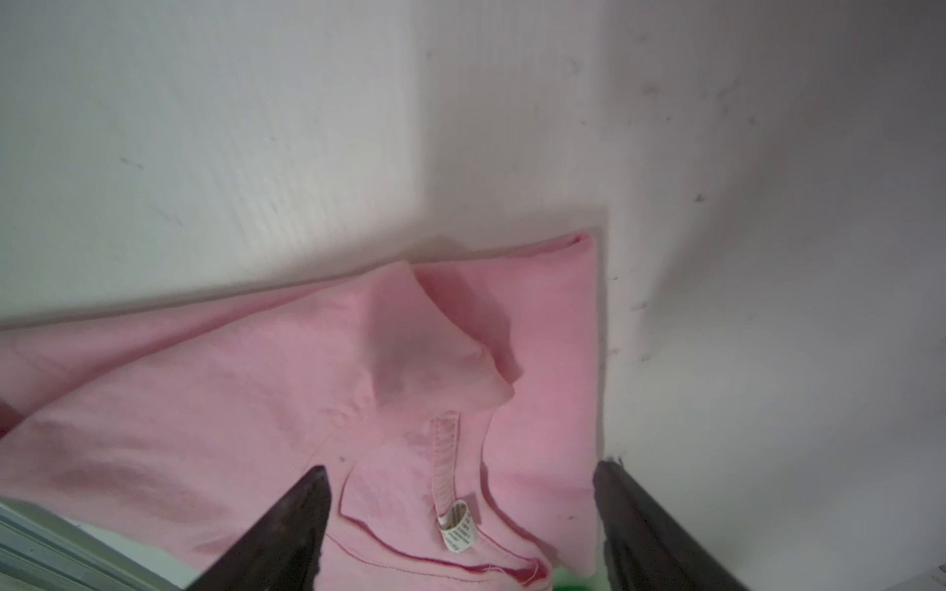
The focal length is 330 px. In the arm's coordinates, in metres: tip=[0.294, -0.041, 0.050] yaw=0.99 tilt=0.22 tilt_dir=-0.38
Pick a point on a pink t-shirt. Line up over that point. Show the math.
Pink t-shirt: at (419, 378)
Going straight down, the gripper lands at: (465, 399)
Gap right in the picture ~ -0.015 m
Gap up in the picture ~ 0.010 m
Picture right, in the arm's axes = (cos(yaw), sin(yaw)) = (cos(0.99), sin(0.99)) = (0.549, 0.836)
Picture up, in the arm's axes = (-sin(yaw), cos(yaw)) = (-0.836, 0.549)
Move = gap right * picture right + gap up * picture up = -0.015 * (0.549, 0.836) + 0.010 * (-0.836, 0.549) = (-0.017, -0.007) m
New position = tip + move = (0.294, -0.041) + (-0.017, -0.007) = (0.277, -0.048) m
Length of the move = sqrt((-0.017)**2 + (-0.007)**2) = 0.018 m
Already lined up (within 0.02 m)? 0.018 < 0.02, so yes
